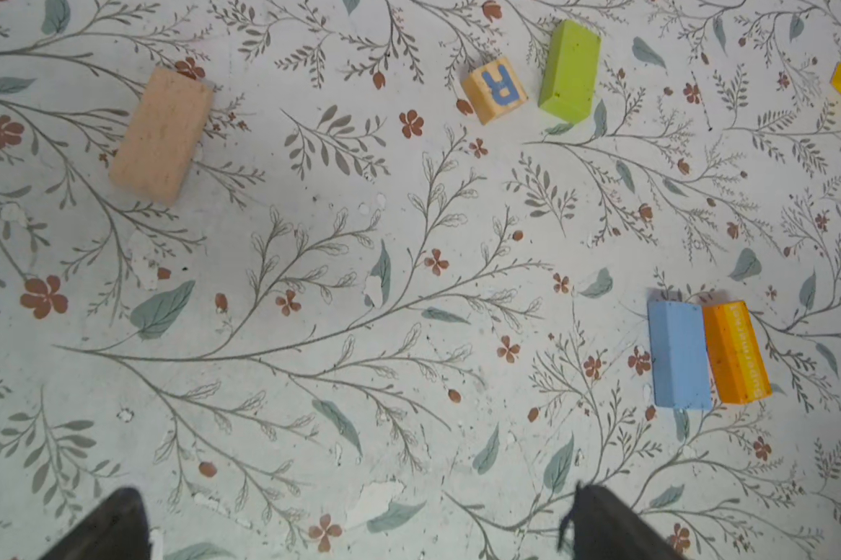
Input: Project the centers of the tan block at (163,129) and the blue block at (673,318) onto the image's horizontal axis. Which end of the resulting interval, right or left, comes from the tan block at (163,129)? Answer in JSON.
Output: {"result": "left"}
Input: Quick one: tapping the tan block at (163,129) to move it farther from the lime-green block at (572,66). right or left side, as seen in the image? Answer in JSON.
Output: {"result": "right"}
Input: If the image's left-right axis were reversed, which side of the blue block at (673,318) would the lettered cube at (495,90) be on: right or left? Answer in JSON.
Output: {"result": "right"}
